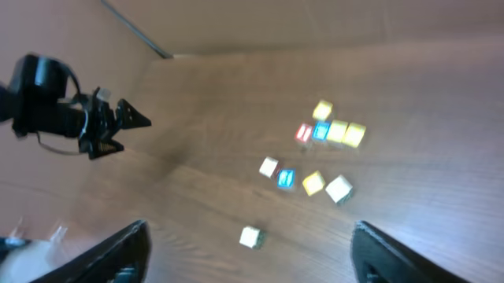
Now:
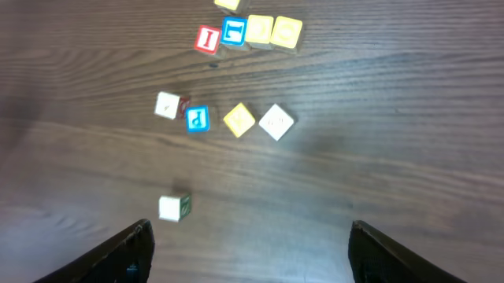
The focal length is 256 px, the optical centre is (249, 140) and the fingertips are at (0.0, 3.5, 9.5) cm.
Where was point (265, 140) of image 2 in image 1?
[328, 204]
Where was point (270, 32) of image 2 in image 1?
[343, 135]
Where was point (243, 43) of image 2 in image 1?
[325, 140]
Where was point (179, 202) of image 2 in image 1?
[257, 233]
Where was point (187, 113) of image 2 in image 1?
[280, 174]
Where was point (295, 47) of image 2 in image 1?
[358, 148]
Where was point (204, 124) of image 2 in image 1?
[288, 184]
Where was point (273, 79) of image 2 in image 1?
[341, 166]
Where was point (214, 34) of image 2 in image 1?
[308, 130]
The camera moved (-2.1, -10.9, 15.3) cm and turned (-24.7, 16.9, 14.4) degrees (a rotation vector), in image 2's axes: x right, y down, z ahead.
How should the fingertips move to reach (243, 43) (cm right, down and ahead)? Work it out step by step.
Same point in image 1: (325, 140)
Lens distortion: small
With the camera's turn undone = (325, 140) rotated by (24.7, -16.9, -14.4) degrees = (234, 14)
Parallax in y = 14 - 43 = -29 px
Pixels from centre = 14 - 140 = -126 px
Depth = (focal length × move down - pixels from centre × move ahead) / parallax = (256 × (-10.9) - (-126) × 15.3) / (-29) = (-2790.4 - (-1927.8)) / (-29) = -862.6 / (-29) = 29.7 cm
Right of the camera = (x - centre x) × depth / focal length = (243 - 249) × 29.7 / 256 = -0.7 cm
Down from the camera = (y - centre y) × depth / focal length = (43 - 140) × 29.7 / 256 = -11.3 cm
Offset = (right, down, depth) - fingertips = (-0.7, -11.3, 29.7) - (0.0, 3.5, 9.5) = (-0.7, -14.8, 20.2) cm
Between the fingers? no
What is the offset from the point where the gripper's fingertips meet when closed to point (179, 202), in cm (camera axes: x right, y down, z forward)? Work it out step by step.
Same point in image 1: (257, 233)
Lens distortion: small
With the camera's turn undone = (257, 233) rotated by (24.7, -16.9, -14.4) degrees = (190, 125)
Parallax in y = 125 - 202 = -77 px
Pixels from centre = 125 - 140 = -15 px
Depth = (focal length × move down - pixels from centre × move ahead) / parallax = (256 × (-10.9) - (-15) × 15.3) / (-77) = (-2790.4 - (-229.5)) / (-77) = -2560.9 / (-77) = 33.3 cm
Right of the camera = (x - centre x) × depth / focal length = (179 - 249) × 33.3 / 256 = -9.1 cm
Down from the camera = (y - centre y) × depth / focal length = (202 - 140) × 33.3 / 256 = 8.1 cm
Offset = (right, down, depth) - fingertips = (-9.1, 8.1, 33.3) - (0.0, 3.5, 9.5) = (-9.1, 4.6, 23.8) cm
Between the fingers? no
